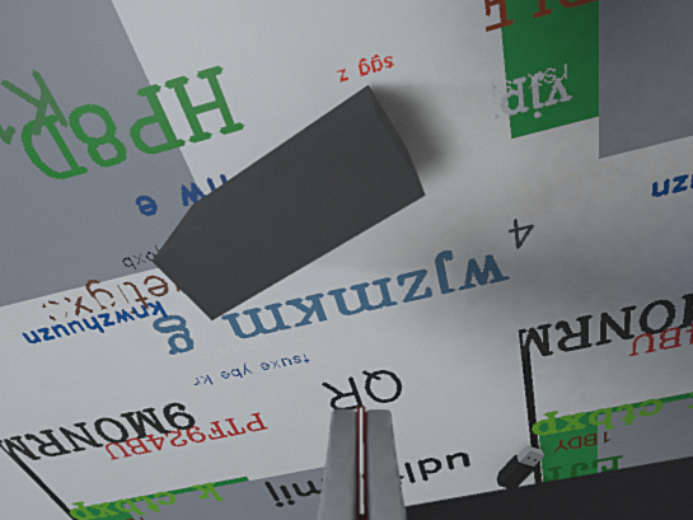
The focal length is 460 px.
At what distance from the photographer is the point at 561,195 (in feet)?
0.701

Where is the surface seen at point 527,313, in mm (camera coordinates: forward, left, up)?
(248, -97, -29)

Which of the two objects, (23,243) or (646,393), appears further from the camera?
(646,393)

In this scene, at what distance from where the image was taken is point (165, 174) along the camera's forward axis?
209 millimetres

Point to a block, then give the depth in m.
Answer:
(291, 206), 0.160 m

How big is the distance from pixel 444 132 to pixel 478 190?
3.2 cm

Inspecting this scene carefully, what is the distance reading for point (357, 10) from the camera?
0.177 meters

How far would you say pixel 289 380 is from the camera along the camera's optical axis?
272 mm

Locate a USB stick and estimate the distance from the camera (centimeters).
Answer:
(519, 468), 30.1 centimeters

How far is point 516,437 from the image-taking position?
0.298m

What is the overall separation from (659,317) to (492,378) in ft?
0.313

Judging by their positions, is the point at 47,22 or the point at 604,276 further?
the point at 604,276

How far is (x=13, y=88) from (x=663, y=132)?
0.273m

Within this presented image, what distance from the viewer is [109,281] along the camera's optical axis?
0.778 ft

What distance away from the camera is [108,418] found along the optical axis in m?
0.287

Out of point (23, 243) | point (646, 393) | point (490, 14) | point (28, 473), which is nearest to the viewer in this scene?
point (490, 14)

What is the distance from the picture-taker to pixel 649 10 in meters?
0.176

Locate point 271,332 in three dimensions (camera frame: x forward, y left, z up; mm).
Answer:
(254, 41, -40)

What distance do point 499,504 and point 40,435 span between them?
136.6 cm
